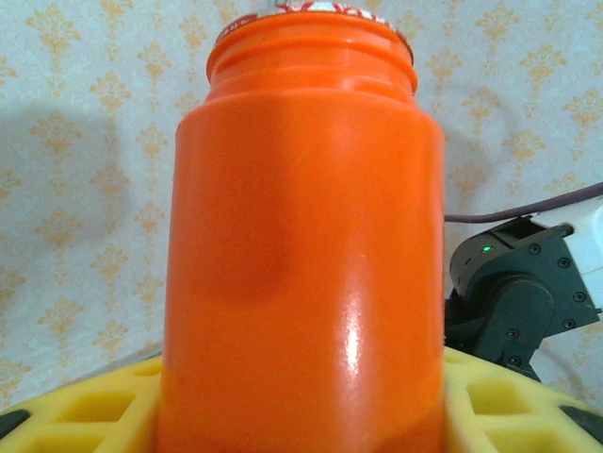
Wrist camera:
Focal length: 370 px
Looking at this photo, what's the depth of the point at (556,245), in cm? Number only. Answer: 21.0
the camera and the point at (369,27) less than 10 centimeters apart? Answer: yep
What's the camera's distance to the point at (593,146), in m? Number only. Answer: 0.532
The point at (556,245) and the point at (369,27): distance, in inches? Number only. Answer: 8.1
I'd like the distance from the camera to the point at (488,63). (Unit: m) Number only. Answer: 0.585
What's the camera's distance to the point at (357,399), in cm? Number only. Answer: 5.2
